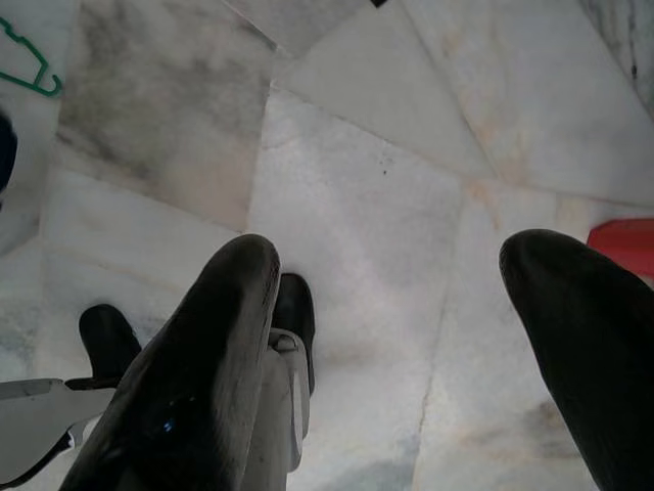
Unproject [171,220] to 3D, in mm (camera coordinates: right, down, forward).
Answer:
(-230, -28, 593)

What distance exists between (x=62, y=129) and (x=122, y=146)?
85 millimetres

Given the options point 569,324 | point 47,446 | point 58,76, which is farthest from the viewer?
point 58,76

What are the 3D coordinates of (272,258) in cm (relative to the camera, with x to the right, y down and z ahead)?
(-1.4, 0.4, 9.7)

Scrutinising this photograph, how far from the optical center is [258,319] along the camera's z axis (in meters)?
0.081

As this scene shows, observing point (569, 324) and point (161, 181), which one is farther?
point (161, 181)

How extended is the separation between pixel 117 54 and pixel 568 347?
0.667 metres

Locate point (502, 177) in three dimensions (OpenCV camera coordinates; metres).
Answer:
(0.256, -0.092, 0.610)

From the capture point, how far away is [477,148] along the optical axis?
0.605 m

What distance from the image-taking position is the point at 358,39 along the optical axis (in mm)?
586

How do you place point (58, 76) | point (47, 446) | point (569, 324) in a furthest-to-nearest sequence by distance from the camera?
1. point (58, 76)
2. point (47, 446)
3. point (569, 324)

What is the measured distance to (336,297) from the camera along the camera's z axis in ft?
2.003

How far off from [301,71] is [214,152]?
0.171 m

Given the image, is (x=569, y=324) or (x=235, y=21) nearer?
(x=569, y=324)

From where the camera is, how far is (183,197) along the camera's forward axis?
0.592 m

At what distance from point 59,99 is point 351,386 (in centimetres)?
59.0

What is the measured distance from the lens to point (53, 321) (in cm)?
59.4

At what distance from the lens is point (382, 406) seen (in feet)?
2.048

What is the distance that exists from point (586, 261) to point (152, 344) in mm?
79

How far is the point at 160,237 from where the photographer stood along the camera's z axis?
594 millimetres

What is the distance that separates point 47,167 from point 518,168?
0.684m

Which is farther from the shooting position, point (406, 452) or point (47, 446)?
point (406, 452)

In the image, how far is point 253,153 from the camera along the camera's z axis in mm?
591
